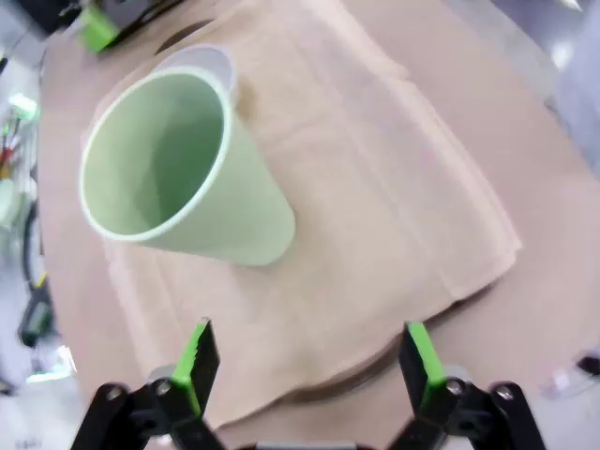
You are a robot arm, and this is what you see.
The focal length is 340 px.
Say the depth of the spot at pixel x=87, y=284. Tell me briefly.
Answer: Approximately 13.1in.
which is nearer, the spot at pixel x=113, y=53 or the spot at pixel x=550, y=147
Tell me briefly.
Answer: The closer one is the spot at pixel x=550, y=147.
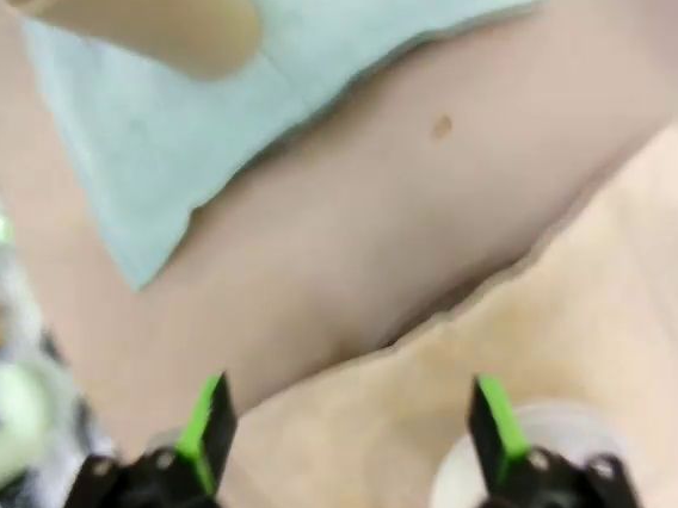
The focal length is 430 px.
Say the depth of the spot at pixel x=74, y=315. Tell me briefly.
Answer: Approximately 12.5in.
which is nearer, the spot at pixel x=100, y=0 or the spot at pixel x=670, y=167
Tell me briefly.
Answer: The closer one is the spot at pixel x=100, y=0.
